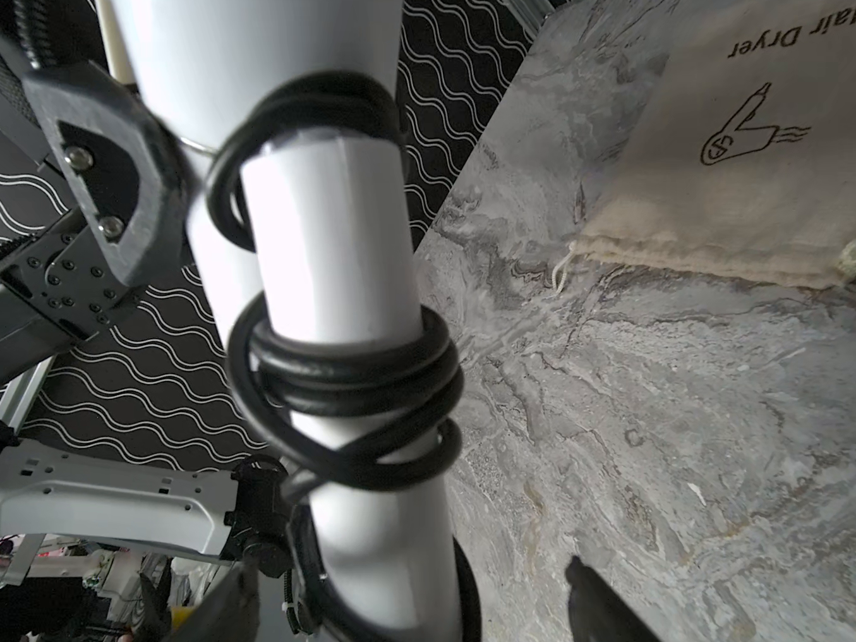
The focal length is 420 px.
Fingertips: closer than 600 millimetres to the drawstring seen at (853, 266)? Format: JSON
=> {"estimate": true}
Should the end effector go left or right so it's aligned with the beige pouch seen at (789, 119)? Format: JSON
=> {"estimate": "right"}
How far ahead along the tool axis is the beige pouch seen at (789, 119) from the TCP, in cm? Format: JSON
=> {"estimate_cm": 27.2}
